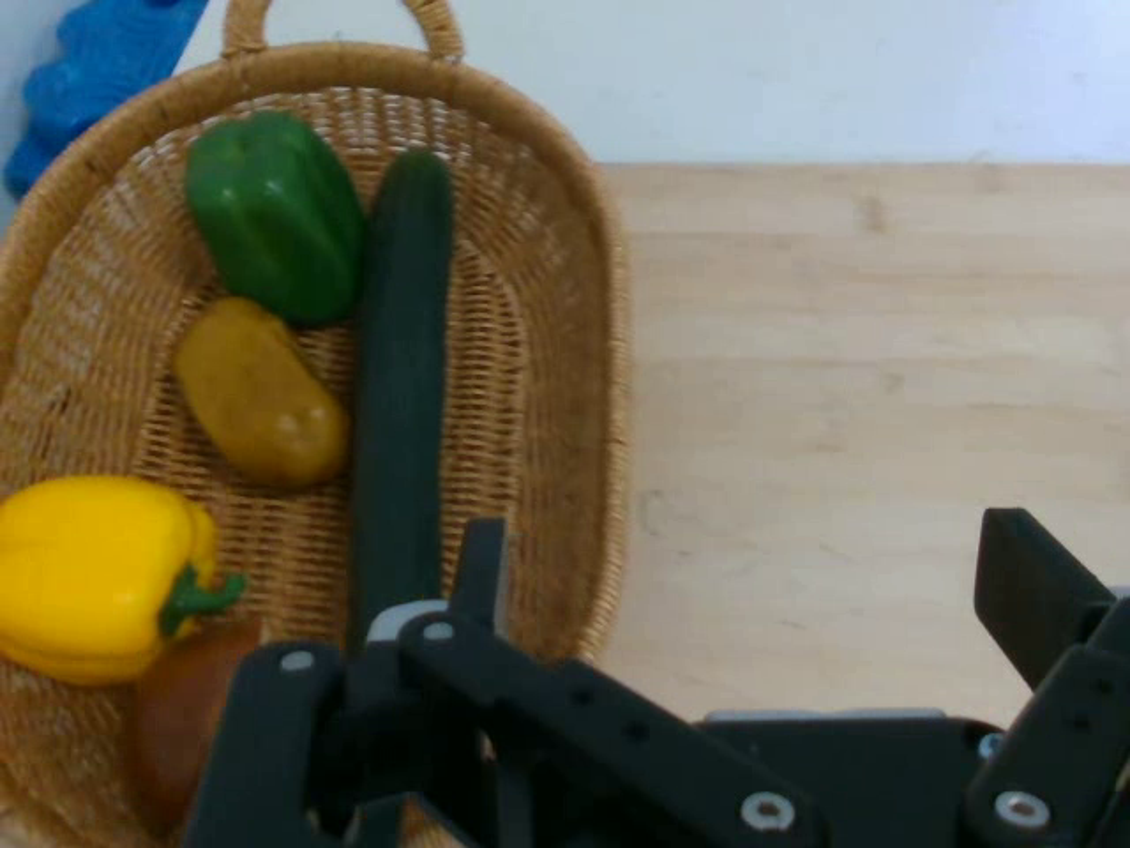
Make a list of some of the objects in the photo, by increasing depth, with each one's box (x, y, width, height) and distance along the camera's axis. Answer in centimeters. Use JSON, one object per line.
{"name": "reddish brown vegetable", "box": [124, 620, 143, 216], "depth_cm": 36.6}
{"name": "yellow bell pepper", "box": [0, 477, 244, 208], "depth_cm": 37.9}
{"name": "brown potato", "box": [173, 297, 177, 191], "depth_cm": 43.9}
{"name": "green bell pepper", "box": [185, 111, 180, 216], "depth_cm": 44.8}
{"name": "green cucumber", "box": [348, 150, 106, 504], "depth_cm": 45.9}
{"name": "wicker basket", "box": [0, 0, 627, 848], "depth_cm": 49.8}
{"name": "blue plastic object", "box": [4, 0, 204, 198], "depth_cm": 69.0}

